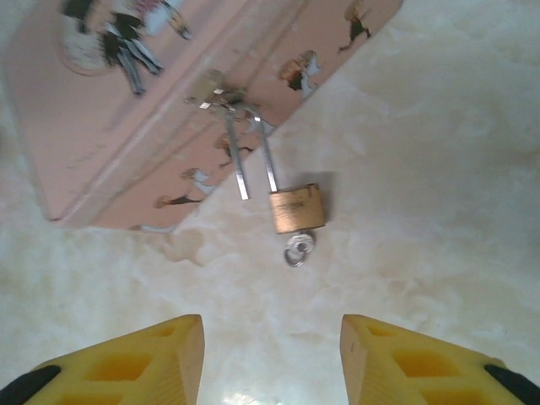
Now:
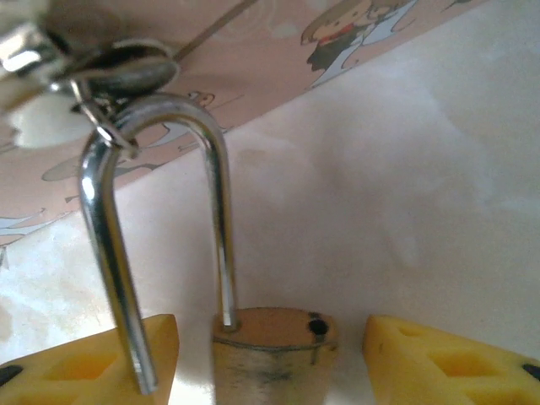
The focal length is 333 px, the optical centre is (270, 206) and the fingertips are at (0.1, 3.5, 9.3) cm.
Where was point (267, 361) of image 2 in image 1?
[291, 197]
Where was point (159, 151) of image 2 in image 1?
[249, 138]
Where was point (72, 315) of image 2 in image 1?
[227, 226]
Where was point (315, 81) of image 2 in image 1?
[303, 97]
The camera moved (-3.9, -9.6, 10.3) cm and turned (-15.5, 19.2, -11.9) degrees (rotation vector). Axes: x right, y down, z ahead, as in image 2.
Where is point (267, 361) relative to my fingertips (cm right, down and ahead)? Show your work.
Match in image 1: (291, 197)
Lens distortion: small
Without the rotation = (291, 197) rotated by (15.5, -19.2, 11.9) degrees = (187, 94)
Parallax in y = 94 - 361 = -267 px
Pixels from centre = 94 - 206 = -112 px
Depth = (focal length * move down - pixels from centre * move ahead) / parallax = (333 * (-9.6) - (-112) * 10.3) / (-267) = (-3196.8 - (-1153.6)) / (-267) = -2043.2 / (-267) = 7.7 cm
Right of the camera = (x - centre x) * depth / focal length = (267 - 270) * 7.7 / 333 = -0.1 cm
Down from the camera = (y - centre y) * depth / focal length = (361 - 206) * 7.7 / 333 = 3.6 cm
From the fingertips = (right, down, depth) - fingertips = (-0.1, 3.6, 7.7) - (0.1, 3.5, 9.3) = (-0.2, 0.1, -1.6) cm
Between the fingers? yes
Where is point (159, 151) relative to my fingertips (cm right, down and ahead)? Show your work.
Match in image 1: (249, 138)
Lens distortion: small
Without the rotation = (249, 138) rotated by (15.5, -19.2, 11.9) degrees = (150, 9)
Parallax in y = 9 - 151 = -142 px
Pixels from centre = 9 - 206 = -197 px
Depth = (focal length * move down - pixels from centre * move ahead) / parallax = (333 * (-9.6) - (-197) * 10.3) / (-142) = (-3196.8 - (-2029.1)) / (-142) = -1167.7 / (-142) = 8.2 cm
Right of the camera = (x - centre x) * depth / focal length = (159 - 270) * 8.2 / 333 = -2.7 cm
Down from the camera = (y - centre y) * depth / focal length = (151 - 206) * 8.2 / 333 = -1.4 cm
From the fingertips = (right, down, depth) - fingertips = (-2.7, -1.4, 8.2) - (0.1, 3.5, 9.3) = (-2.8, -4.9, -1.1) cm
Between the fingers? no
